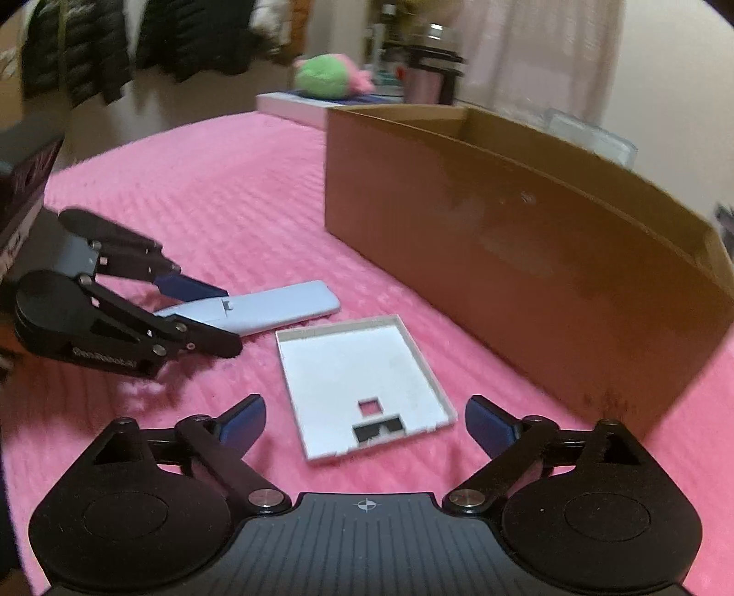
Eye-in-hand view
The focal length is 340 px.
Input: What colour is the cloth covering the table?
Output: Pink
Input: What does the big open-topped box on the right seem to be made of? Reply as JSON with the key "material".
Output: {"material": "cardboard"}
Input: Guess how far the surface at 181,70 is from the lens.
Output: roughly 90.2 cm
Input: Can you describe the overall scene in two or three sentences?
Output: A flat white square object lies on a pink cloth-covered table between the black fingers of a gripper, next to a large brown open box. Another black gripper reaches in from the left, by a long pale object. In the blurry background there are dark jackets hanging up, a green and pink round item and a pale curtain.
